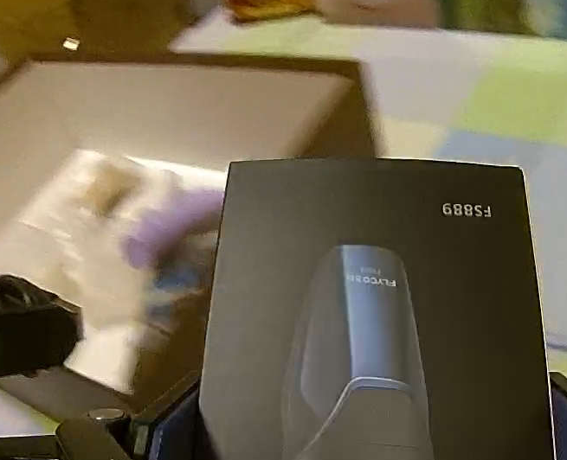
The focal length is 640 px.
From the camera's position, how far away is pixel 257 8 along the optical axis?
0.700 metres

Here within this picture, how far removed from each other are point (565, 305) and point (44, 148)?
0.474 m

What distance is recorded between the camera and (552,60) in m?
0.530

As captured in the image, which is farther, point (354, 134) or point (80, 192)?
point (80, 192)

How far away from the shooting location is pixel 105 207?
20.65 inches

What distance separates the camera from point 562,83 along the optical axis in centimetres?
50.4

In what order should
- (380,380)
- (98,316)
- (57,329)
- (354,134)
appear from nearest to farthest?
(380,380) → (57,329) → (354,134) → (98,316)

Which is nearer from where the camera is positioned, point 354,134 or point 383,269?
point 383,269

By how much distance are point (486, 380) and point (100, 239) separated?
426 mm

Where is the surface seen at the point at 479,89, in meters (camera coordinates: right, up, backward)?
(0.164, 0.120, -0.525)

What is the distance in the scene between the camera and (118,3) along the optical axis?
131.9 cm

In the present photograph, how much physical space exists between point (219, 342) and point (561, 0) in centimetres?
52.0

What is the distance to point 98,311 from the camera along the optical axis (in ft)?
1.471

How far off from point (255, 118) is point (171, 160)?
4.84 inches

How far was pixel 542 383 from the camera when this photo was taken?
0.388 feet

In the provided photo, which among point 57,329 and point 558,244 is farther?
point 558,244

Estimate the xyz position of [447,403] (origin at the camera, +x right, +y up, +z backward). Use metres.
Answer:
(0.031, -0.033, -0.118)

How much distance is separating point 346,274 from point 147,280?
0.337 meters

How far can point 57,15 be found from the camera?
46.90 inches

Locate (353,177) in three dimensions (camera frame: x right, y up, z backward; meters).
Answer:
(0.016, 0.012, -0.146)

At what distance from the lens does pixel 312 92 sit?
16.41 inches

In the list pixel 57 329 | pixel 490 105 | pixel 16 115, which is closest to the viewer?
pixel 57 329

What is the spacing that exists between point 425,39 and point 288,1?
17.1 cm
